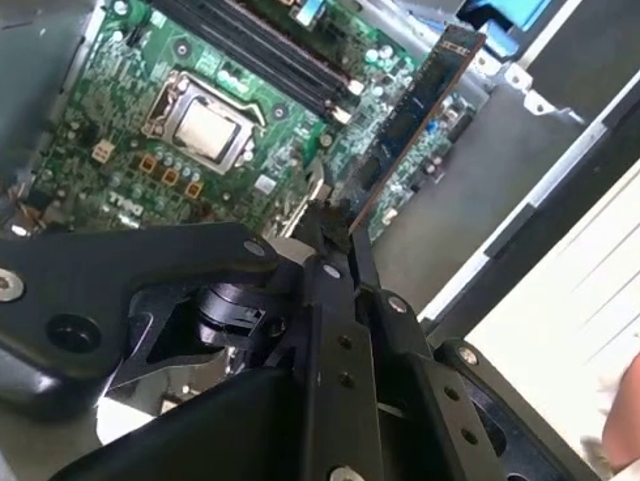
measured depth of the stick at pixel <412, 120> (m) ... 0.15
sensor-to-board at pixel <124, 131> distance (m) ... 0.37
camera range to point <636, 357> (m) ... 0.73
the stick at pixel <412, 120> to the board at pixel <124, 131> straight line (m) ... 0.28
viewer distance to point <193, 230> (m) ... 0.10
more distant: point <358, 268> or point <541, 388> ... point <541, 388>
distance camera to point <627, 103> (m) ... 0.23
